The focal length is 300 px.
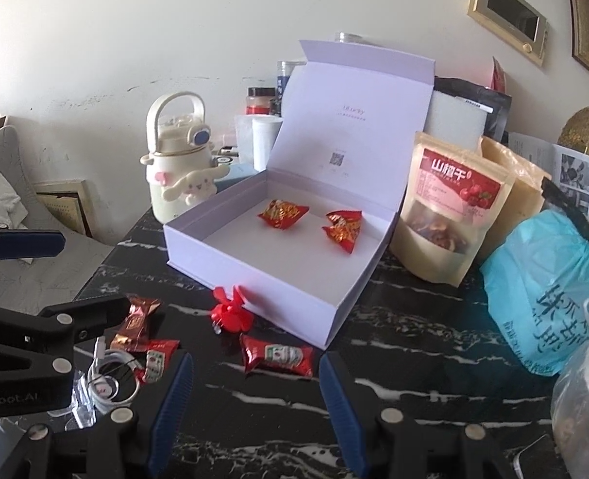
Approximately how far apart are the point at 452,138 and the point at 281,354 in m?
0.383

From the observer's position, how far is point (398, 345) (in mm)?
285

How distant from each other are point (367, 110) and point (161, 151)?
0.303m

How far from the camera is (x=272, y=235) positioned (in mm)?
417

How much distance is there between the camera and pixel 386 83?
41.4 cm

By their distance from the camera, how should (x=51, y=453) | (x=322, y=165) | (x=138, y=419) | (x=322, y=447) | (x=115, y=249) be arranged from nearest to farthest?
1. (x=51, y=453)
2. (x=138, y=419)
3. (x=322, y=447)
4. (x=115, y=249)
5. (x=322, y=165)

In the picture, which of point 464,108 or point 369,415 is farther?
point 464,108

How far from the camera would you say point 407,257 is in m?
0.387

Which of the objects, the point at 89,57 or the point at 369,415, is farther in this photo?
the point at 89,57

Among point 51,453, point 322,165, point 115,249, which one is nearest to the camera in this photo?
point 51,453

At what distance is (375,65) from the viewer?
1.350 ft

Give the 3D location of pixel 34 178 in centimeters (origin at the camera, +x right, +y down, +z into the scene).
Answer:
(-91.5, -26.5, 76.1)

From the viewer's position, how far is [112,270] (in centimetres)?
33.0

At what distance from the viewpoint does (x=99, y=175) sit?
755 mm

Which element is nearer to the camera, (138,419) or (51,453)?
(51,453)

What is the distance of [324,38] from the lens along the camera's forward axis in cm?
53.7

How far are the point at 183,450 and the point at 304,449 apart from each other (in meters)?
0.095

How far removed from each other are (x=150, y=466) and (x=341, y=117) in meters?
0.471

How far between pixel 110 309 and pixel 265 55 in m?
0.638

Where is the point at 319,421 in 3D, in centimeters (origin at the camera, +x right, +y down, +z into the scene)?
(2.5, 14.7, 21.2)

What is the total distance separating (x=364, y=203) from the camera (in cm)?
42.2

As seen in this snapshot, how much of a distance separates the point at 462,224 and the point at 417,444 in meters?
0.331

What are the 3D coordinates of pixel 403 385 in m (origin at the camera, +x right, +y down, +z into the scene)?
(0.108, 0.133, 0.247)
